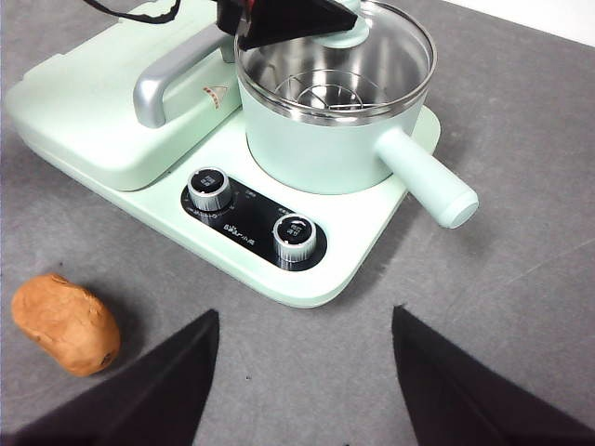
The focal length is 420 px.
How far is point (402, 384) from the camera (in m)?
0.112
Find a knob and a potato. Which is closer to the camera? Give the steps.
Knob: pixel (209, 188), depth ≈ 33.8 cm
Potato: pixel (60, 316), depth ≈ 30.4 cm
Compare the depths: 30.4 < 33.8
Answer: potato
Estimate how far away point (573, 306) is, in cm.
36.6
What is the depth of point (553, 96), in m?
0.528
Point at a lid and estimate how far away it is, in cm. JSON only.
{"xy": [314, 81], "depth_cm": 39.5}
